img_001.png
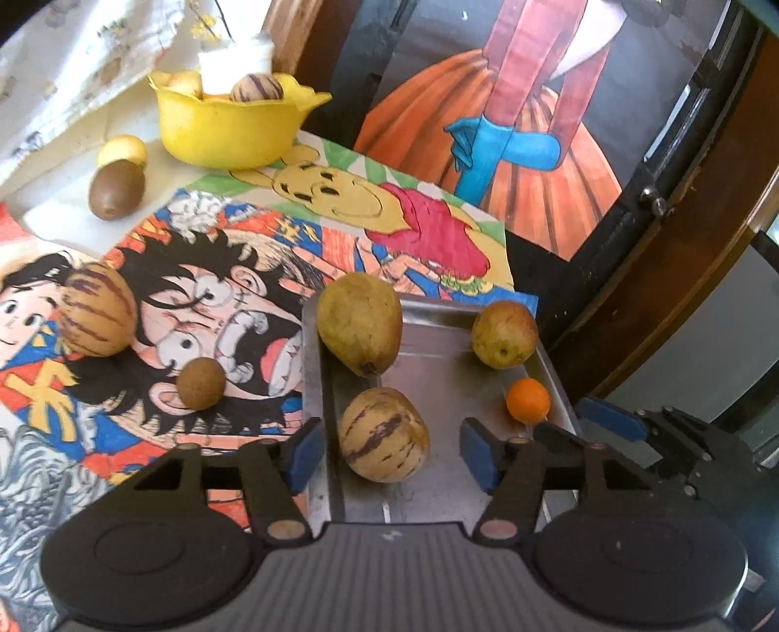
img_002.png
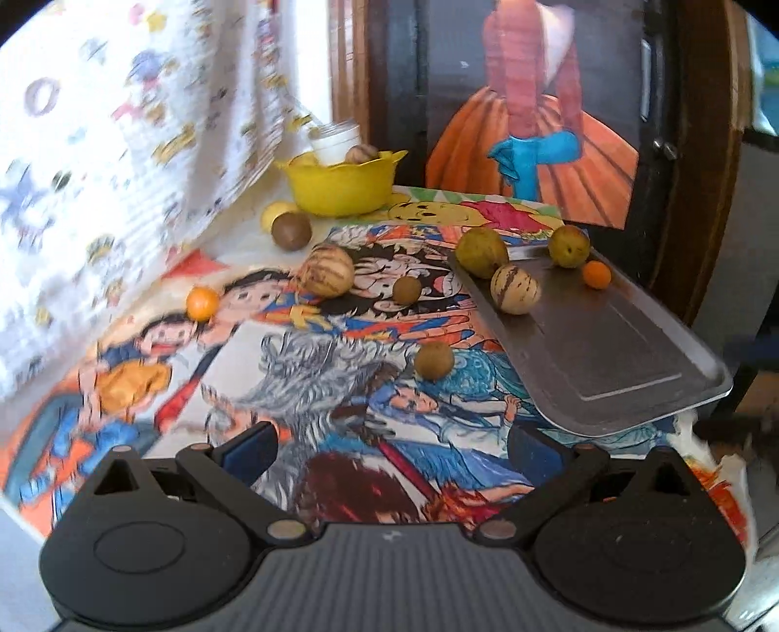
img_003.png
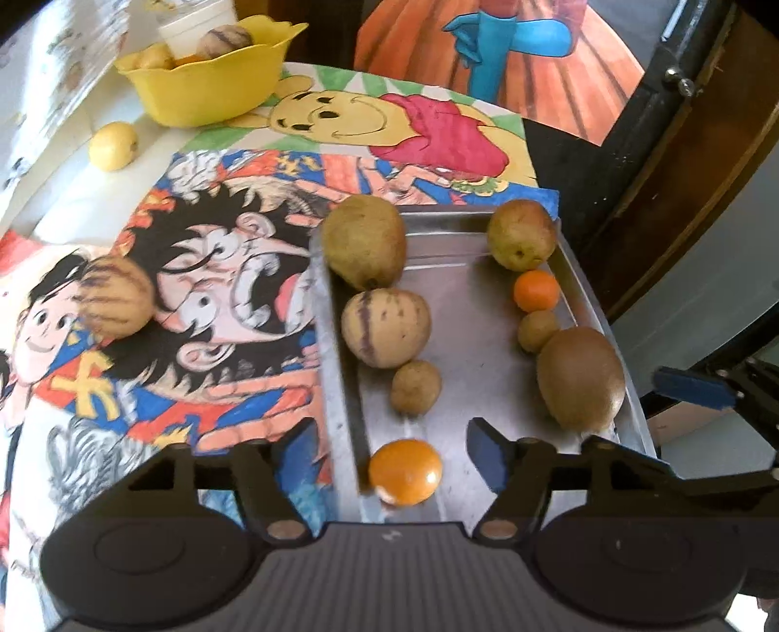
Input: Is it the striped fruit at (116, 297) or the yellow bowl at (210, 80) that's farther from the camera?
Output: It's the yellow bowl.
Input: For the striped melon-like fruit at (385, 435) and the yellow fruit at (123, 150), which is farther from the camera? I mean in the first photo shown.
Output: The yellow fruit is further away.
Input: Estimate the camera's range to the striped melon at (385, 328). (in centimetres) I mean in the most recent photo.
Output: I'd estimate 17.7 centimeters.
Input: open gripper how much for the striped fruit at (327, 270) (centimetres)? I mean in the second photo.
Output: Around 5.2 centimeters across.
